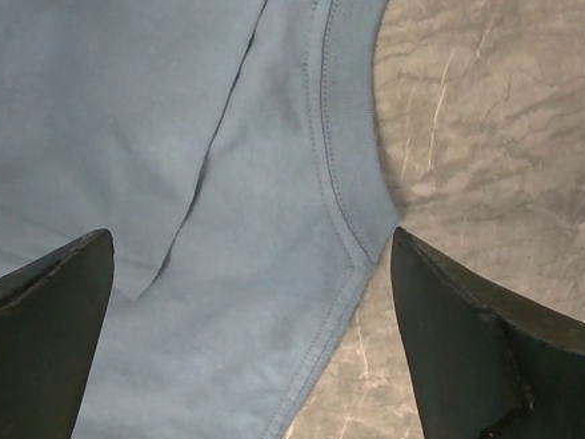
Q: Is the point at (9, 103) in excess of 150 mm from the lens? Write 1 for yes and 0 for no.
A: 1
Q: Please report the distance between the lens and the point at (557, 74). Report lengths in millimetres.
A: 203 mm
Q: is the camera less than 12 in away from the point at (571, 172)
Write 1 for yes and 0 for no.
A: 1
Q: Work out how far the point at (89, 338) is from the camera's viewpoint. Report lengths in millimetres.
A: 130 mm
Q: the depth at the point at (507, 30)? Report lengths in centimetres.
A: 20.2 cm
